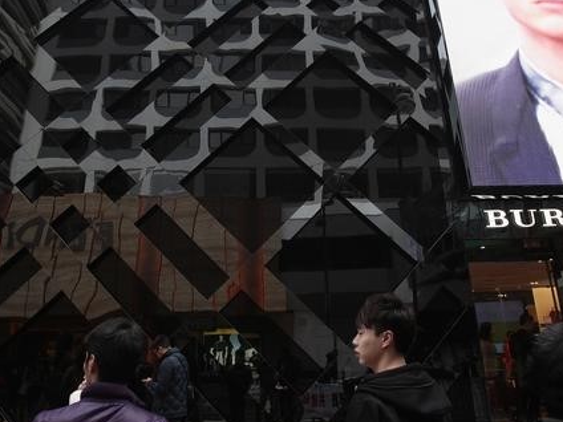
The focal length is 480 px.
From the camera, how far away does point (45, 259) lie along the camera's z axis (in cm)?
694

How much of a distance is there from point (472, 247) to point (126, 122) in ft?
19.7

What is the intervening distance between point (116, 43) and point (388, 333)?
7.95 m

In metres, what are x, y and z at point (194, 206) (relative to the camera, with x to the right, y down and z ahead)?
(-1.34, -0.08, 7.27)

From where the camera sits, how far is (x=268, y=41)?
8.50m

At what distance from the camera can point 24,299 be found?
22.4 feet

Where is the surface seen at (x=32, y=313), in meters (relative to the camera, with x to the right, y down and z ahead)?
(-3.54, 1.45, 6.75)

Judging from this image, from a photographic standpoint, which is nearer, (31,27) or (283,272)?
(283,272)

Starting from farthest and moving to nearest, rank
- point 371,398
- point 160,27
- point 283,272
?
point 160,27 > point 283,272 > point 371,398

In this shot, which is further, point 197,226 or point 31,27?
point 31,27

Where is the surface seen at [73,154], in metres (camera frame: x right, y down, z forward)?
(-3.32, -0.91, 7.49)

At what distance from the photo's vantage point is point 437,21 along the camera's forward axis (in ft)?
28.1

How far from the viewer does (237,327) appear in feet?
22.2

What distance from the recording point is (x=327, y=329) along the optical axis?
6.88 metres

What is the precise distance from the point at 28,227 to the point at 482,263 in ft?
24.1

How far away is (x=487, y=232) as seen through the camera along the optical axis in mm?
7362

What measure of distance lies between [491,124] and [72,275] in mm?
6968

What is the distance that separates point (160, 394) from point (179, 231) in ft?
8.89

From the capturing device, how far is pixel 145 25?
8.41 metres

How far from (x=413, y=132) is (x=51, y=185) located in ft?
19.4

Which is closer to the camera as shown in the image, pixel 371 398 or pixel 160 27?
pixel 371 398

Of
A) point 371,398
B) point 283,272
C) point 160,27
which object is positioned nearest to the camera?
point 371,398

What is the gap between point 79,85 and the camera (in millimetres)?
8034
